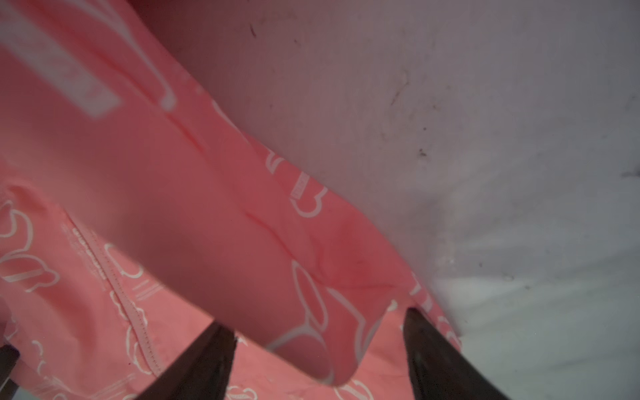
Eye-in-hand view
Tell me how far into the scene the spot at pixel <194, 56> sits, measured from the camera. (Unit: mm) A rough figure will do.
107 mm or so.
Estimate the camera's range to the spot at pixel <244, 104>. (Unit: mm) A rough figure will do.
It's about 108 mm away.
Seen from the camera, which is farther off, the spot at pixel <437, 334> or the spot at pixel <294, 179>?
The spot at pixel <294, 179> is farther.
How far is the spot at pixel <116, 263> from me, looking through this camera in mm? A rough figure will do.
Roughly 158 mm from the viewpoint.
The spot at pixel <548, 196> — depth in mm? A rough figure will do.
About 86 mm from the camera.
